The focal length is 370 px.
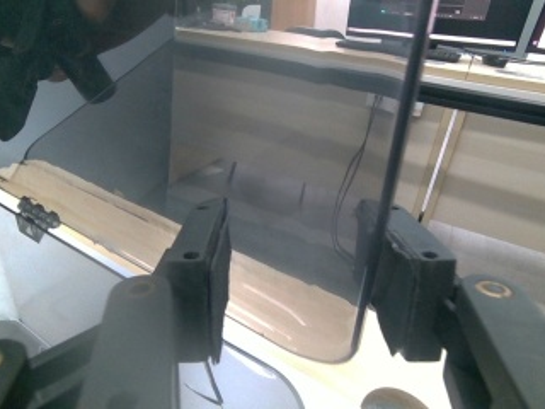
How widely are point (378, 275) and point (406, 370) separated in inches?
8.61

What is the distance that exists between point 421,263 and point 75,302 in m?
0.181

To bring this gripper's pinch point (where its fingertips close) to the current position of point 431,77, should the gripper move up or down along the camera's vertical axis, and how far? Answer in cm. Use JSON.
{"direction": "up", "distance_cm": 31.1}

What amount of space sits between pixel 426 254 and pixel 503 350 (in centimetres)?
2.4

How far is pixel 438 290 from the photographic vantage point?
0.072 m

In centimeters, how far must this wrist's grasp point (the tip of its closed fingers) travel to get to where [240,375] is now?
5.5

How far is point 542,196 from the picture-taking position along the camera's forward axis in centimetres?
110.8

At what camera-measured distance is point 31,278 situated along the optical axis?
208 mm

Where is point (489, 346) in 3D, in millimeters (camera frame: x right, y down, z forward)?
(31, 21, 54)

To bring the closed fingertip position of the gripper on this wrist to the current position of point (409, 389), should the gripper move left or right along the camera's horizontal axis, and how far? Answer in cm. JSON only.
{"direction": "right", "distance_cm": 8.7}

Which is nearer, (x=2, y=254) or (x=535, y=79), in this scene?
(x=2, y=254)

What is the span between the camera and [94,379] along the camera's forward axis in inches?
1.86

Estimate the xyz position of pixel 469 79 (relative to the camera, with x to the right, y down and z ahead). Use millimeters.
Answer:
(556, -355, 1055)

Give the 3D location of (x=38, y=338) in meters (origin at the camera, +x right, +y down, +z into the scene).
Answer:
(-0.151, 0.086, 0.233)

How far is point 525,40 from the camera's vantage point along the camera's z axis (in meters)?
1.222

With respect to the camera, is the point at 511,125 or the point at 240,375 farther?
the point at 511,125

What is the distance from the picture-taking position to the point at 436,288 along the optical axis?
0.235 feet

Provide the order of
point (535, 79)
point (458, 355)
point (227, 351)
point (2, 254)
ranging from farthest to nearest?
point (535, 79) > point (2, 254) > point (227, 351) > point (458, 355)

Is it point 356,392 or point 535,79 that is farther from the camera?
point 535,79

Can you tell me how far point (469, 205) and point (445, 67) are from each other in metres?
0.447

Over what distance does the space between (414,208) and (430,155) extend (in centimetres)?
20.0

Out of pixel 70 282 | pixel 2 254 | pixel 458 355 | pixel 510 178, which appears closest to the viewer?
pixel 458 355

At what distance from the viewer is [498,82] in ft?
3.355

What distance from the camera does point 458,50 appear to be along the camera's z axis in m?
1.339

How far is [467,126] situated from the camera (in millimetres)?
1130

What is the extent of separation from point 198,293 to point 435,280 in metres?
0.045

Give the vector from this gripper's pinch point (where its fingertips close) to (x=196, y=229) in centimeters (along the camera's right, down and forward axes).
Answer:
(-2.3, -0.1, -3.0)
